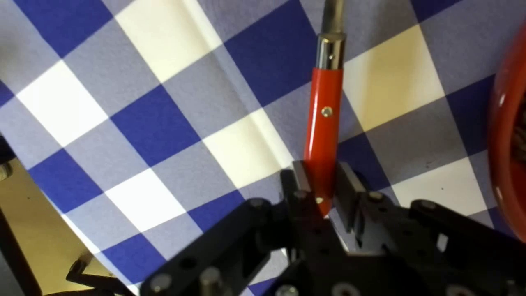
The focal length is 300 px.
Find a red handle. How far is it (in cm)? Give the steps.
Position in the image: (326, 91)
Endpoints: (306, 140), (337, 143)
Apparent size = √((337 − 306)² + (143 − 140)²) = 31 px
Real size ≈ 1.6 cm
Depth = focal length × real size / apparent size = 300 × 1.6 / 31 = 15.5 cm
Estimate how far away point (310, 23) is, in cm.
15.3
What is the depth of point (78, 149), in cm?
20.4
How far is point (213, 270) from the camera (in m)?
0.086
